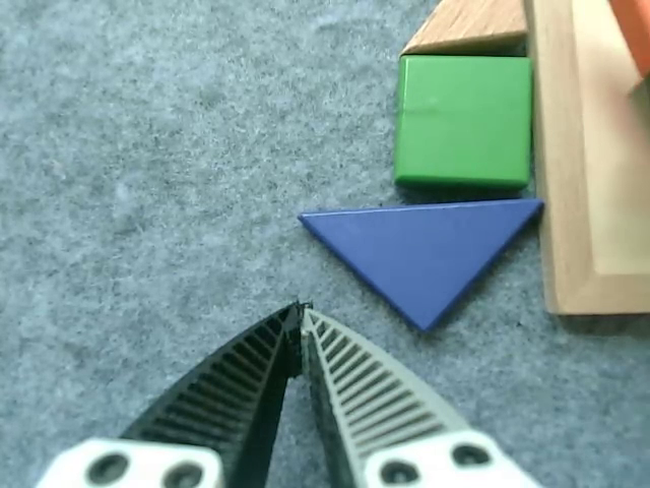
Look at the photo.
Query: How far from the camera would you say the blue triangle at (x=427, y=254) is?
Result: approx. 11.6 centimeters
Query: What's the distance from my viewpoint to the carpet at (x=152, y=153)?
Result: approx. 13.3 centimeters
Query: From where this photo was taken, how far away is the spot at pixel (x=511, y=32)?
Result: approx. 11.8 centimeters
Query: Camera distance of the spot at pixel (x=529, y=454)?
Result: approx. 12.0 centimeters
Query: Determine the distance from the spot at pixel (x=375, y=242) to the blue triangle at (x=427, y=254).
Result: approx. 1.3 centimeters
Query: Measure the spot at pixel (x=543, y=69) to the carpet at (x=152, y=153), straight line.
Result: approx. 10.8 centimeters
